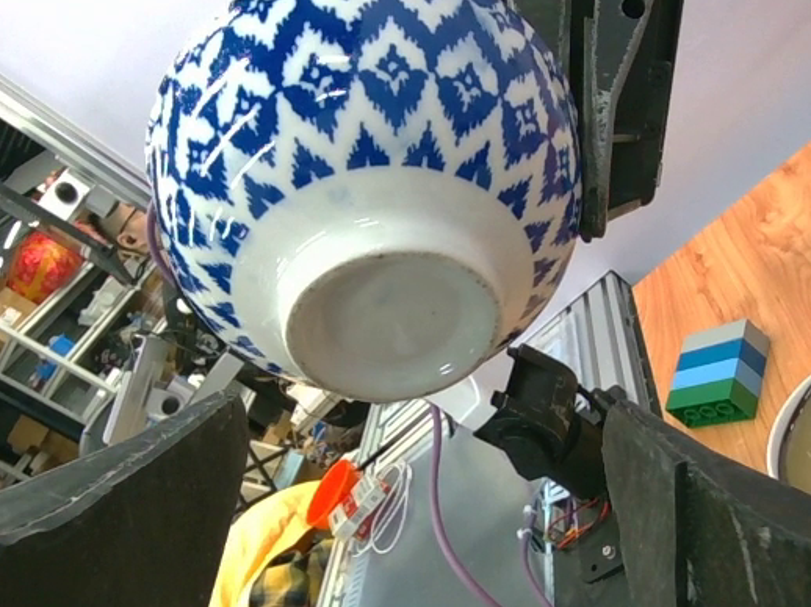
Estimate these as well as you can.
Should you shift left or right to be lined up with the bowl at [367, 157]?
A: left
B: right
A
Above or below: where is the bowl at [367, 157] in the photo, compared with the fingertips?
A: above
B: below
A
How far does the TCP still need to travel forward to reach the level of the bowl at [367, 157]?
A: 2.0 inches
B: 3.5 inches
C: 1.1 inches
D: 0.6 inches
C
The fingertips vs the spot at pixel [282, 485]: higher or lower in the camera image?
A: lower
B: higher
B
